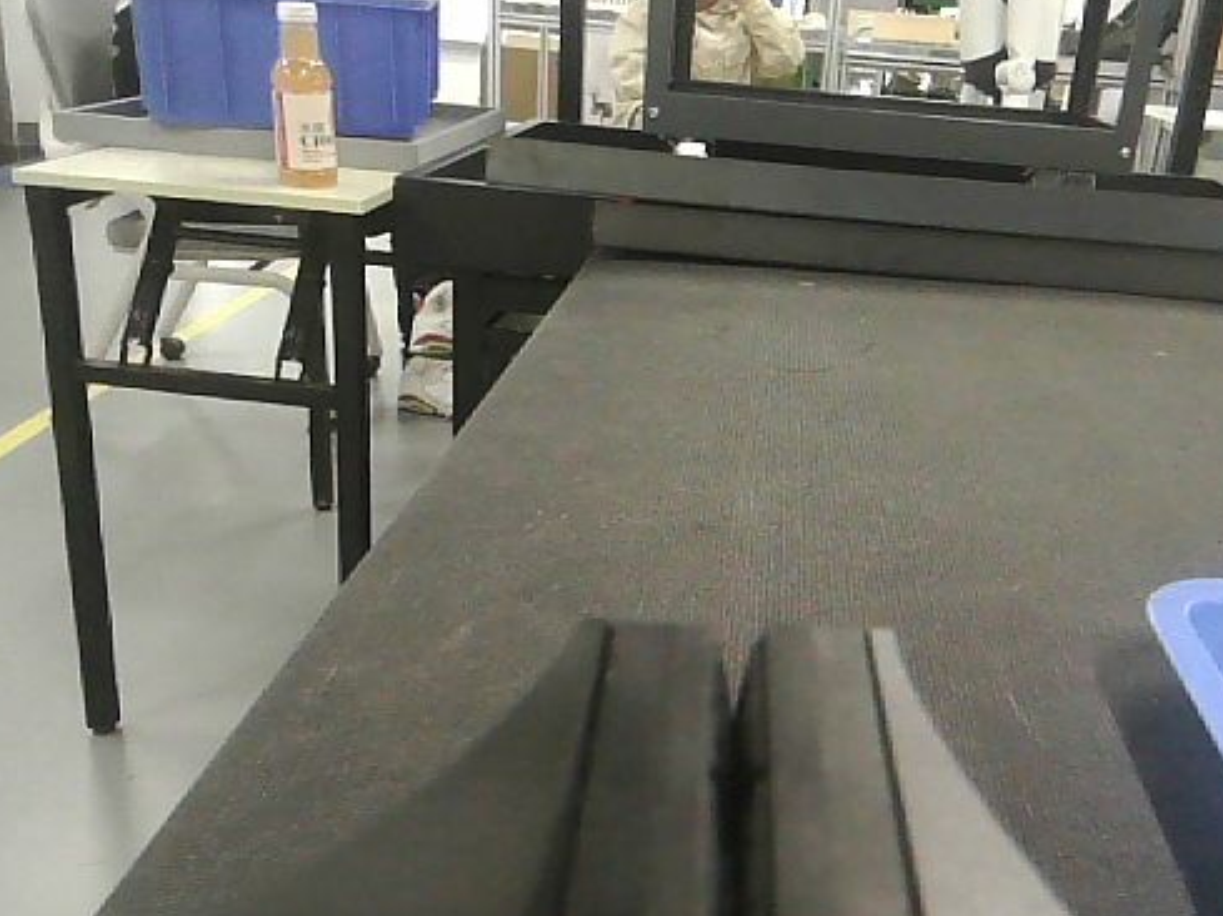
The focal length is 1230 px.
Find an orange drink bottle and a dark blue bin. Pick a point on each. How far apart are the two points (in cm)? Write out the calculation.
Orange drink bottle: pixel (308, 88), depth ~ 128.3 cm
Dark blue bin: pixel (213, 46), depth ~ 138.1 cm
Difference in the image plane ~ 15.5 cm
Depth difference = 138.1 - 128.3 = 9.8 cm
Distance = sqrt(difference in the image plane**2 + depth difference**2) = sqrt(15.5**2 + 9.8**2) = 18.3 cm
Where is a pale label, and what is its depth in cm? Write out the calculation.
Position in the image: (308, 146)
Opposite edges: (303, 94), (310, 168)
Apparent span = sqrt((310 - 303)**2 + (168 - 94)**2) = 74 px
True span ~ 7.5 cm
Depth = focal length * true span / apparent span = 1230 * 7.5 / 74 = 124.7 cm
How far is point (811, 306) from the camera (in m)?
0.91
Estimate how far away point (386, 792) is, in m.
0.36
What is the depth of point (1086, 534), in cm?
54.7
